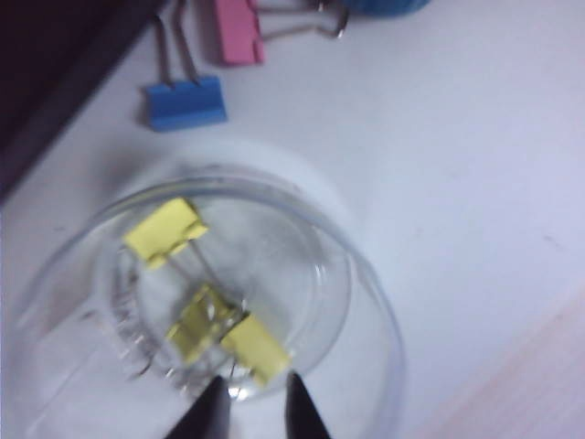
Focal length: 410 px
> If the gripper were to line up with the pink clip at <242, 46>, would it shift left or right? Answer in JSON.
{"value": "left"}
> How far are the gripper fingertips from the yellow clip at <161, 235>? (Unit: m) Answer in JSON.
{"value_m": 0.074}
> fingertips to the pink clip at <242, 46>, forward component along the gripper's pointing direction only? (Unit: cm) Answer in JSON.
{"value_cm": 8.9}
